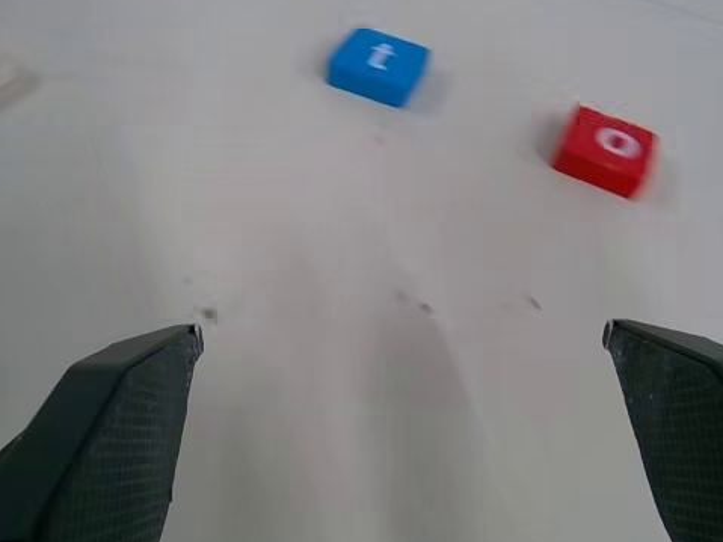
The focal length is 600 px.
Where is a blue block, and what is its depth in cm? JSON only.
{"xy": [378, 67], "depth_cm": 23.2}
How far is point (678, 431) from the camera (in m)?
0.082
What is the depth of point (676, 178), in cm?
22.7
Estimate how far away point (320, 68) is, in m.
0.245
